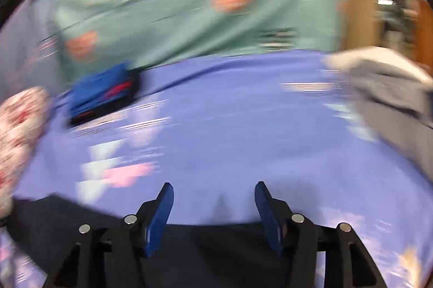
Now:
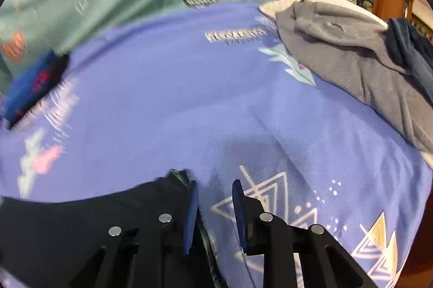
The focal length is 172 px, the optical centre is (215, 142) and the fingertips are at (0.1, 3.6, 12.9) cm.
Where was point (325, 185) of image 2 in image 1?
[373, 222]
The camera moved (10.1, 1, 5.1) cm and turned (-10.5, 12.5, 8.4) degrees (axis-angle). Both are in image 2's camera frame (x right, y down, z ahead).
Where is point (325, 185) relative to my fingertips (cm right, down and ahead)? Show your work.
Match in image 1: (373, 222)
Lens distortion: too large to triangulate
Depth ≈ 16.6 cm
Right of the camera ≈ 12.8 cm
Down from the camera ≈ 5.0 cm
Offset = (right, down, depth) - fingertips = (12.8, 5.0, 16.6) - (0.1, 3.6, 12.9) = (12.7, 1.4, 3.7) cm
Between the fingers? no
